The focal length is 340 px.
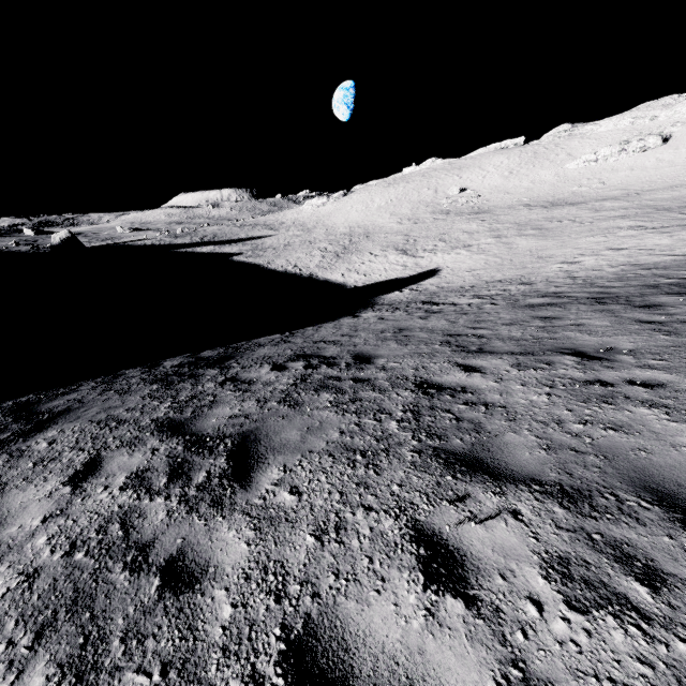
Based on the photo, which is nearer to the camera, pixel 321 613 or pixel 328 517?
pixel 321 613

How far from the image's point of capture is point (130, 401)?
6.50 metres

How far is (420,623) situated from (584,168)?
72.3m

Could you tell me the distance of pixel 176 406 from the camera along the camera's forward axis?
5.96 meters

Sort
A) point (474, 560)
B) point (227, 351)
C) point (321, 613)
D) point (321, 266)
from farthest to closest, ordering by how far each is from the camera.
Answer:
point (321, 266)
point (227, 351)
point (474, 560)
point (321, 613)

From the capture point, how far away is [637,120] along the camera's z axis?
60.7 meters

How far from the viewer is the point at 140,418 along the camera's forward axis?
554 centimetres

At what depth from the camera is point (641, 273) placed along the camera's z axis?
565 inches

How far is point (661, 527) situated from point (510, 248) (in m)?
34.1

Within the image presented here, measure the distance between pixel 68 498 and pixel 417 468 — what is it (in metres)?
3.71

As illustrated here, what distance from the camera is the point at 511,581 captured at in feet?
7.39

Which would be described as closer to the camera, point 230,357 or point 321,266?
point 230,357

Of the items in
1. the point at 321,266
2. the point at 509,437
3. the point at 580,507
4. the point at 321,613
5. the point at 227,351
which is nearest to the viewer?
the point at 321,613

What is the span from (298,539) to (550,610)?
178 centimetres

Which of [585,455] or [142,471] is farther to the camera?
[142,471]

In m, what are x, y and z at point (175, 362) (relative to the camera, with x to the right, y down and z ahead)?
(-4.75, 0.56, 9.71)

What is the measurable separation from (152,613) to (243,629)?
0.70 m

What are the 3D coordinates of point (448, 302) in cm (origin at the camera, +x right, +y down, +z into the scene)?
(541, -206, 1756)

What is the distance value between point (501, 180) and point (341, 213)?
3144 cm

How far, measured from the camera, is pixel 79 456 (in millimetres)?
4516

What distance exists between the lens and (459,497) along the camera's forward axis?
2.97m

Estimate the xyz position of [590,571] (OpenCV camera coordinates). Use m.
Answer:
(1.61, 1.49, 2.24)

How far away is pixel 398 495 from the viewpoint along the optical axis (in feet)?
10.2
